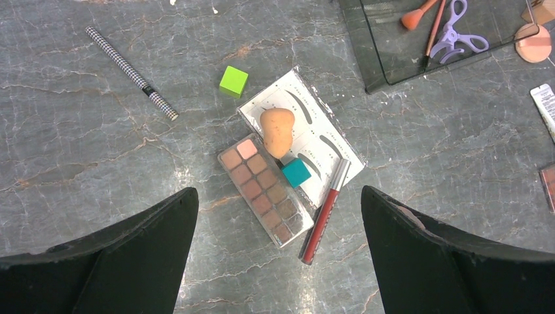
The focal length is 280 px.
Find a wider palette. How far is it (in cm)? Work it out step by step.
Pixel: (249, 165)
Endpoints: (236, 144), (297, 235)
Size in the image = √((297 − 236)² + (235 − 144)²) = 110 px
Actual size ≈ 12.8 cm
Depth = focal length × actual size ÷ size in the image = 280 × 12.8 ÷ 110 = 32.6 cm
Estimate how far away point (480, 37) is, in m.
0.391
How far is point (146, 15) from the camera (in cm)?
31.6
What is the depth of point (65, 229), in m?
0.289
